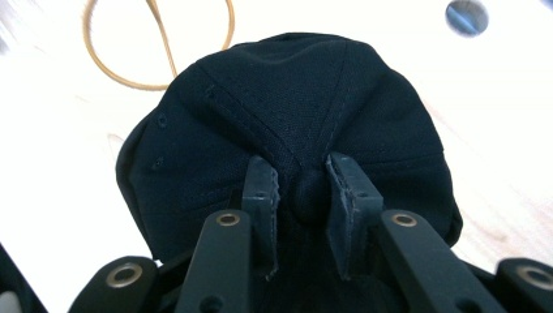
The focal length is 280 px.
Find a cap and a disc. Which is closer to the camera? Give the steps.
Cap: pixel (294, 110), depth ≈ 10.7 cm
Disc: pixel (467, 17), depth ≈ 31.9 cm
Comparison: 10.7 < 31.9
Closer to the camera: cap
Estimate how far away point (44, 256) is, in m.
0.25
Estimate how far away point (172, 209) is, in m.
0.12
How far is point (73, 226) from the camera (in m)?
0.26
